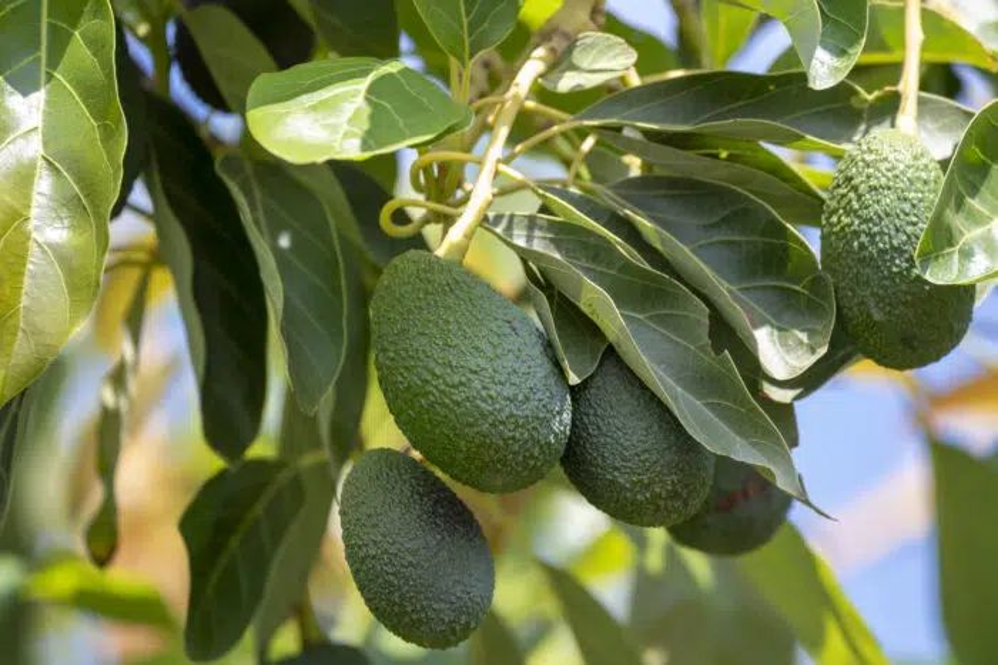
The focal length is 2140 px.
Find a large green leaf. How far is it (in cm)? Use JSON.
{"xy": [773, 112], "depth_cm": 89.9}
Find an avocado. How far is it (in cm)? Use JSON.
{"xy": [468, 376], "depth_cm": 78.5}
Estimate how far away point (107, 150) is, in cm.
81.6
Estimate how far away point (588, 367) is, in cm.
82.0
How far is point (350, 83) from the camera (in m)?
0.779
